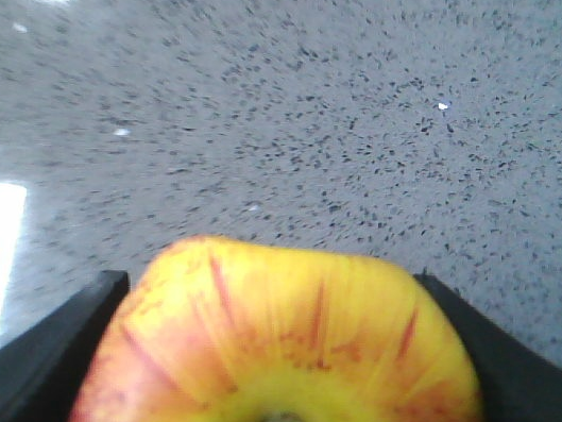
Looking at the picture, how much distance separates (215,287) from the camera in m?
0.081

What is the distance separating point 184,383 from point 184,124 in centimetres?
15.8

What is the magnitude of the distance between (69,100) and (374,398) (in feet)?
0.630

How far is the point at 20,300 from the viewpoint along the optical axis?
0.202 metres

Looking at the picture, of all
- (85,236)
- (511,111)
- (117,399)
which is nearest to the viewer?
(117,399)

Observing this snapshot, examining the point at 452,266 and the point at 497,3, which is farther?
the point at 497,3

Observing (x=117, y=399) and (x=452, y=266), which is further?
(x=452, y=266)

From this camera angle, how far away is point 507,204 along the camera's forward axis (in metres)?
0.219

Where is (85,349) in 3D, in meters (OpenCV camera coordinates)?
(-0.032, 0.023, 0.088)

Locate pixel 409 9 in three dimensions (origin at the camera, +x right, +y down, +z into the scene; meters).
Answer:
(0.060, -0.095, 0.244)

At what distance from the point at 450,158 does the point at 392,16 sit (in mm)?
74

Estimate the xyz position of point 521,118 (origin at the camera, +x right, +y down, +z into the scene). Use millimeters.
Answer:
(105, -40, 230)

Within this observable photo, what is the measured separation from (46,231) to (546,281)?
198 millimetres

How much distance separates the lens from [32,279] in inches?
8.02

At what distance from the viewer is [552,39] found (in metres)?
0.242

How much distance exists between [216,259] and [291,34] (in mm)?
179

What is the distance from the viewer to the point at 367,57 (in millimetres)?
236

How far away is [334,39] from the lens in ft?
0.780

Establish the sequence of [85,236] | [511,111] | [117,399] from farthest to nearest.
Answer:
1. [511,111]
2. [85,236]
3. [117,399]

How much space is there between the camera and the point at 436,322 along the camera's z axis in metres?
0.088

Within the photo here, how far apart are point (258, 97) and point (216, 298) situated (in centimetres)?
16.1

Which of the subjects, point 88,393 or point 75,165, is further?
point 75,165

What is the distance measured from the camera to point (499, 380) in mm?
82
